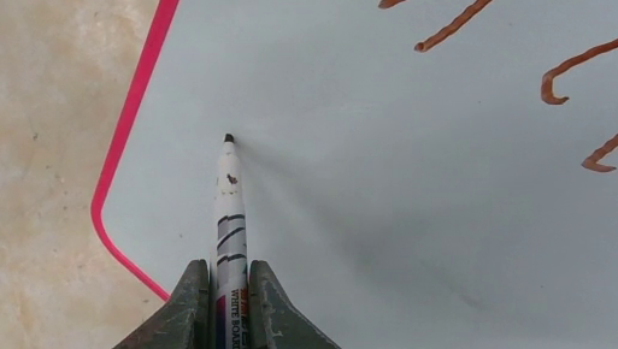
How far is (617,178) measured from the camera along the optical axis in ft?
0.445

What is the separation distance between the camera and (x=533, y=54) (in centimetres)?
12.9

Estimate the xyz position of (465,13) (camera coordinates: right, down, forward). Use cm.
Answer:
(3.7, -3.8, 13.0)

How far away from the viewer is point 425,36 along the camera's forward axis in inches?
5.39

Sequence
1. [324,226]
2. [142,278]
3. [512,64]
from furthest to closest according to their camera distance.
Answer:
[142,278]
[324,226]
[512,64]

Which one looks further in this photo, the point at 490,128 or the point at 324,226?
the point at 324,226

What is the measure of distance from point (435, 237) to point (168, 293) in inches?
5.58

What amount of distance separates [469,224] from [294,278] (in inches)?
2.94

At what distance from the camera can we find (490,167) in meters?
0.148

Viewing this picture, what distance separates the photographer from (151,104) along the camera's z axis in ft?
0.620

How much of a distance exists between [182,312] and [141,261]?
161 millimetres

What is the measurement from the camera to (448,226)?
16.3cm

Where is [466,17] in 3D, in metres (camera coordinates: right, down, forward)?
(0.037, -0.037, 0.131)

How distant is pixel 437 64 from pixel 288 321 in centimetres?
7.9

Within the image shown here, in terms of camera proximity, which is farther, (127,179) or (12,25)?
(12,25)

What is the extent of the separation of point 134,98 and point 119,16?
4.91 inches

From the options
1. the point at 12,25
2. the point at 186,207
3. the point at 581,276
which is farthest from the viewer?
the point at 12,25

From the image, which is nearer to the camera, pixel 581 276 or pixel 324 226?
pixel 581 276

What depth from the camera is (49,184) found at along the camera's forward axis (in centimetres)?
27.9

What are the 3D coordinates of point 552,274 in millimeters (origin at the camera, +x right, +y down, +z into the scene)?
(70, 29, 157)

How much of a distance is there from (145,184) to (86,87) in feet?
0.348

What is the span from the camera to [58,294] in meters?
0.273

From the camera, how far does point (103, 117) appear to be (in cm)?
28.5
